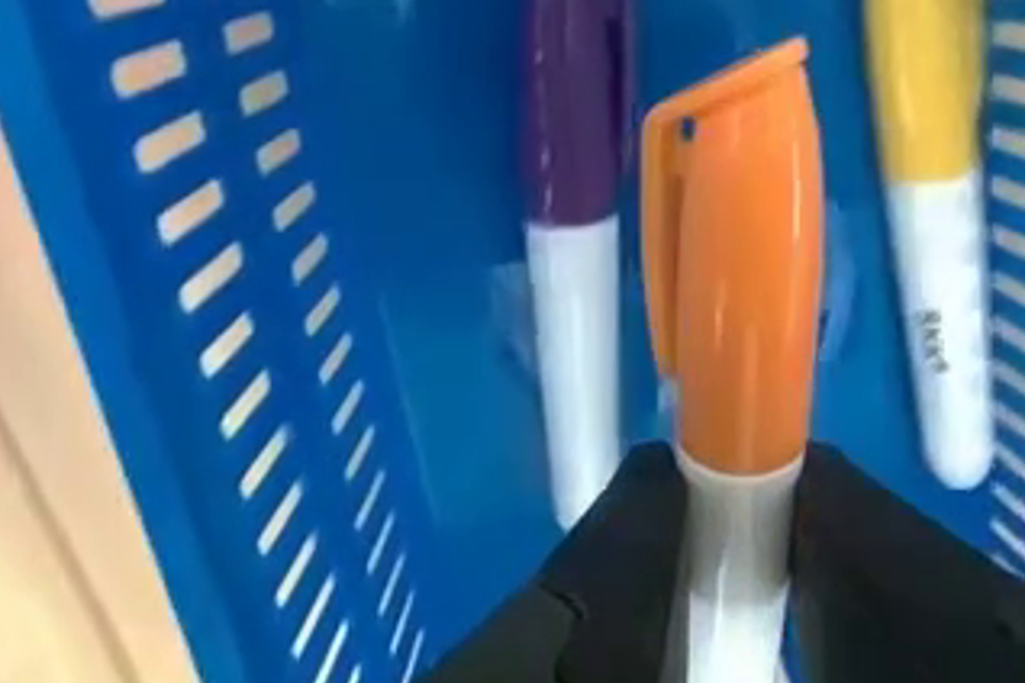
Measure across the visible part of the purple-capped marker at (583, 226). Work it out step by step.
Physical size ≈ 1.2 cm
Endpoints: (525, 225), (616, 228)
Size in the image = √((616 - 525)² + (228 - 225)²) = 91 px
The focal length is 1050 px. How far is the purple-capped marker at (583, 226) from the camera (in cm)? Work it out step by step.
Depth = focal length · physical size / size in the image = 1050 · 1.2 / 91 = 13.8 cm
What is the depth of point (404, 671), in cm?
15.1
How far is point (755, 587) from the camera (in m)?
0.099
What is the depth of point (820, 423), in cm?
16.4
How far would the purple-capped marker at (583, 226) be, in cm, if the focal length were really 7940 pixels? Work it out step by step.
Depth = focal length · physical size / size in the image = 7940 · 1.2 / 91 = 104.7 cm
